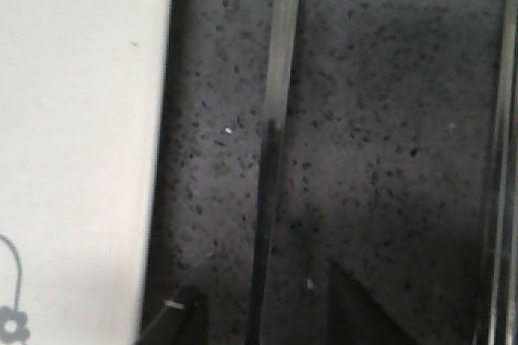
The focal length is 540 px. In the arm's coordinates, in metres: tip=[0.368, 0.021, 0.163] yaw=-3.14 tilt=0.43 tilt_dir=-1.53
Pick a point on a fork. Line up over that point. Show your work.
Fork: pixel (268, 200)
Where the gripper would land: (276, 291)
Offset right in the image ≈ -0.001 m
Offset up in the image ≈ 0.028 m
Image right, in the arm's axes = (cos(yaw), sin(yaw)) = (cos(-3.14), sin(-3.14)) = (-1.000, -0.002)
Image up, in the arm's axes = (-sin(yaw), cos(yaw)) = (0.002, -1.000)
Move = offset right × image right + offset up × image up = -0.001 × (-1.000, -0.002) + 0.028 × (0.002, -1.000) = (0.001, -0.028) m
Target = tip + move = (0.368, 0.021) + (0.001, -0.028) = (0.369, -0.007) m
Length of the move = √(0.001² + (-0.028)²) = 0.028 m
Lined up to begin with (within 0.02 m)? 0.028 ≥ 0.02, so no
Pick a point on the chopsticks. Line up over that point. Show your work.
Chopsticks: pixel (507, 166)
Where the gripper would land: (276, 291)
Offset right in the image ≈ 0.073 m
Offset up in the image ≈ 0.037 m
Image right, in the arm's axes = (cos(yaw), sin(yaw)) = (cos(-3.14), sin(-3.14)) = (-1.000, -0.002)
Image up, in the arm's axes = (-sin(yaw), cos(yaw)) = (0.002, -1.000)
Move = offset right × image right + offset up × image up = 0.073 × (-1.000, -0.002) + 0.037 × (0.002, -1.000) = (-0.073, -0.037) m
Target = tip + move = (0.368, 0.021) + (-0.073, -0.037) = (0.295, -0.016) m
Length of the move = √((-0.073)² + (-0.037)²) = 0.082 m
Lined up to begin with (within 0.02 m)? 0.082 ≥ 0.02, so no
